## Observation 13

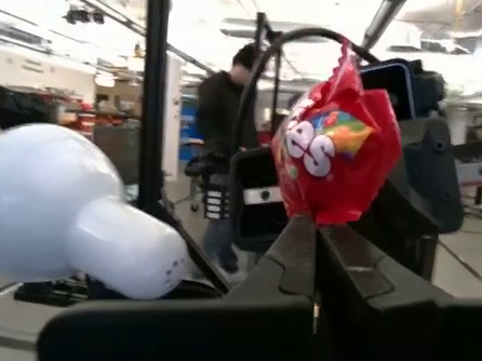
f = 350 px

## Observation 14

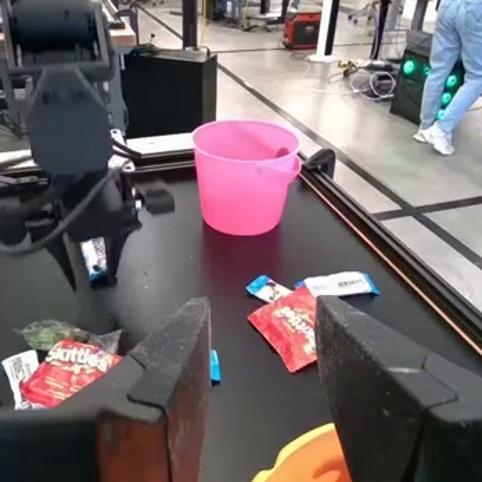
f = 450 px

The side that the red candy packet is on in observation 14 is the left.
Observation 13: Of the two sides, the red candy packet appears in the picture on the right.
